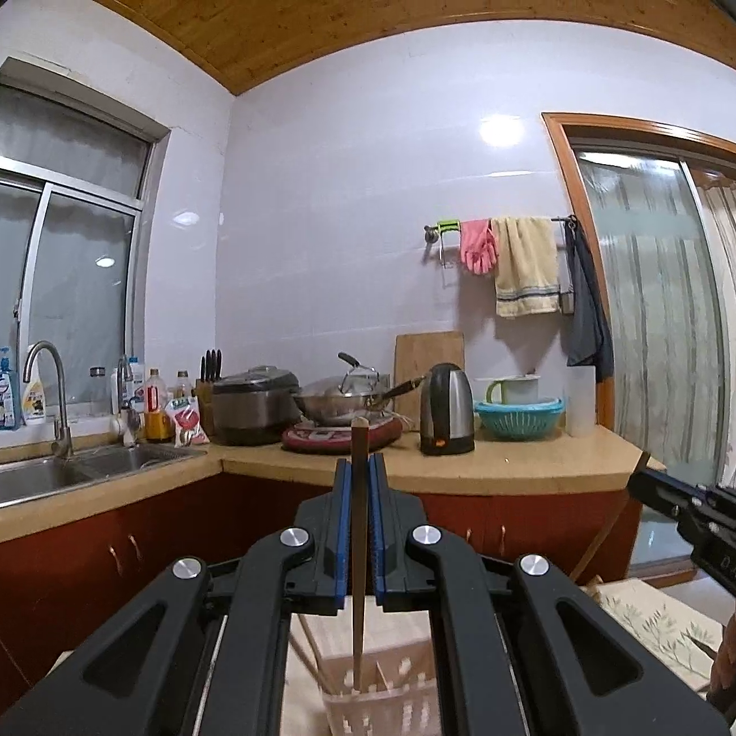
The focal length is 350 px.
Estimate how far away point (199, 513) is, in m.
0.838
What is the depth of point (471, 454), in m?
0.842
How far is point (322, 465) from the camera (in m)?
0.841
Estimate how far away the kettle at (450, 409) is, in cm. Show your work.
True size ≈ 13.9 cm
Endpoints: (420, 409), (473, 409)
Size in the image = 473 - 420 = 53 px
Depth = focal length * true size / size in the image = 350 * 13.9 / 53 = 91.8 cm
